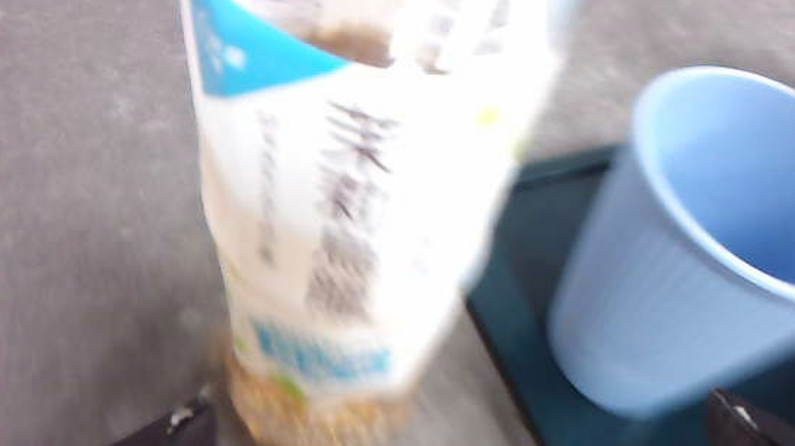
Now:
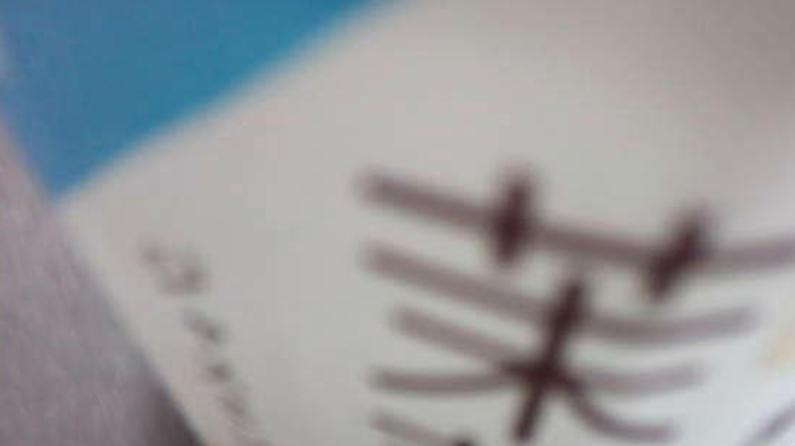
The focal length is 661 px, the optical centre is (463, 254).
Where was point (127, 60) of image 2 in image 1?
out of view
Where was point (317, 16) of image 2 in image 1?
out of view
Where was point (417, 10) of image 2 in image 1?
out of view
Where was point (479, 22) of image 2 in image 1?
out of view
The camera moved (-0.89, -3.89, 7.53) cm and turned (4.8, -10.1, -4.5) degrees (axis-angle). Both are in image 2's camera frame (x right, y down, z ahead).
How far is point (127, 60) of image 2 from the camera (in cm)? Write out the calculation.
In image 1: out of view, so can't triangulate
Estimated depth: about 3.9 cm
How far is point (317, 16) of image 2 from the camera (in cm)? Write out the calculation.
In image 1: out of view, so can't triangulate
Estimated depth: about 3.6 cm
